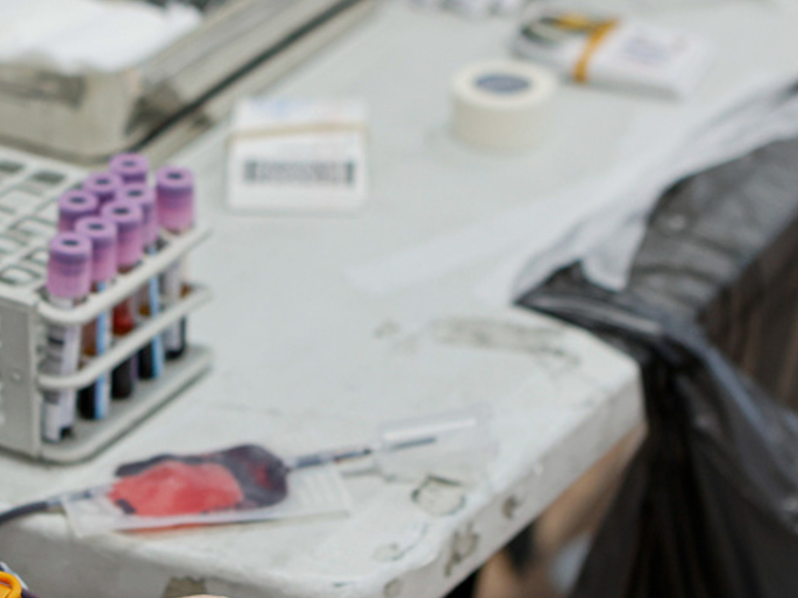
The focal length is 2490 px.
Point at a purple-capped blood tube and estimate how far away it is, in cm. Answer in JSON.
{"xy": [64, 335], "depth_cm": 89.1}
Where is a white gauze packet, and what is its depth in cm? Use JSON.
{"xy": [614, 51], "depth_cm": 118.6}
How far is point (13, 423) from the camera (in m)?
0.92
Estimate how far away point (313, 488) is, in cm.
90.3
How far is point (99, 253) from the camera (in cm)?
89.3
